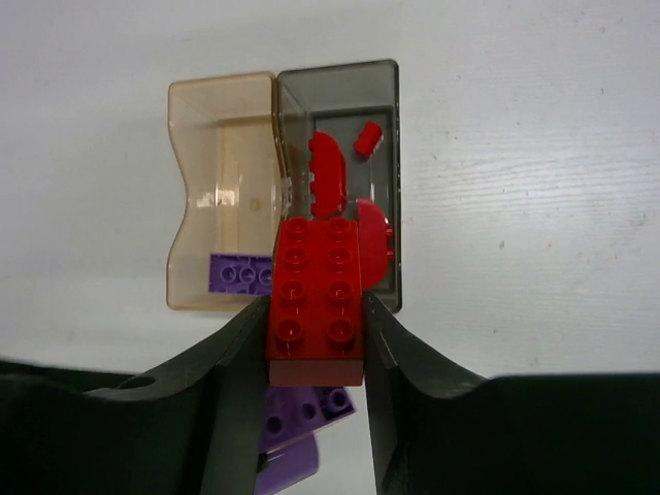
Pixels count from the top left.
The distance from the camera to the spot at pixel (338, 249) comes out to 15 centimetres.
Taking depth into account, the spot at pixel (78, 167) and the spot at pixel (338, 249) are 33 centimetres apart.
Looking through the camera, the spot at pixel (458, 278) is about 30 centimetres away.
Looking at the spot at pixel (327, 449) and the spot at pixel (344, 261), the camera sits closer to the spot at pixel (344, 261).
